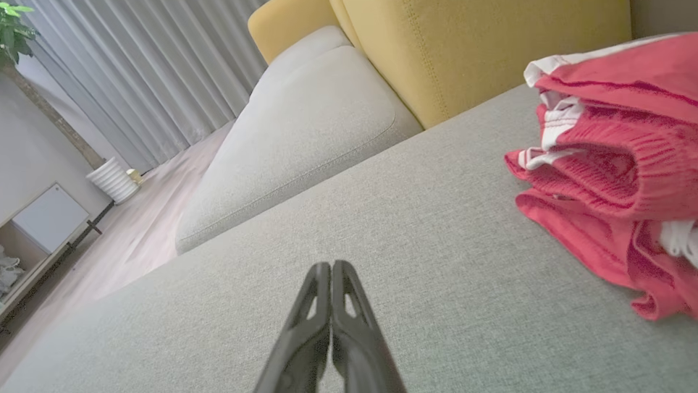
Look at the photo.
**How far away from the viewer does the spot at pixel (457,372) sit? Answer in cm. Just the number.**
18.9

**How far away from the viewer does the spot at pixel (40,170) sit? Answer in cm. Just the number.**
285.7

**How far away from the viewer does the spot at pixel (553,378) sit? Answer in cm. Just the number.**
16.8

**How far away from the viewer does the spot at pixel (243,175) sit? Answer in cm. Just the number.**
74.0

